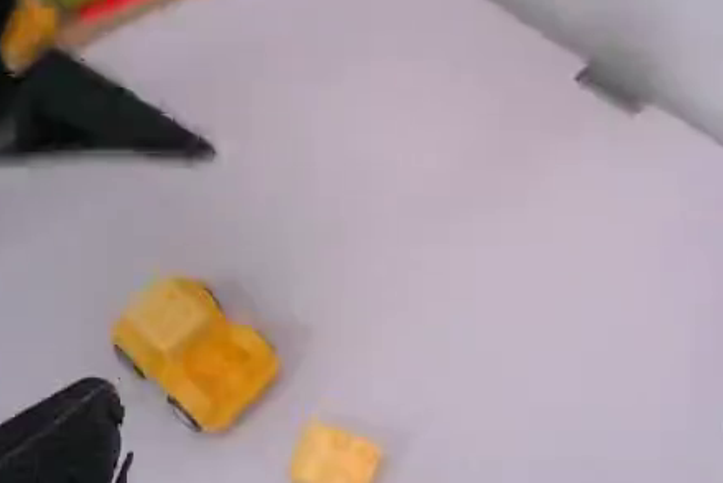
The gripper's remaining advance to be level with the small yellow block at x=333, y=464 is one hundred seventy-three millimetres.
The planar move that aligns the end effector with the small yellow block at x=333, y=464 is fifty-one millimetres left and two hundred nineteen millimetres down.
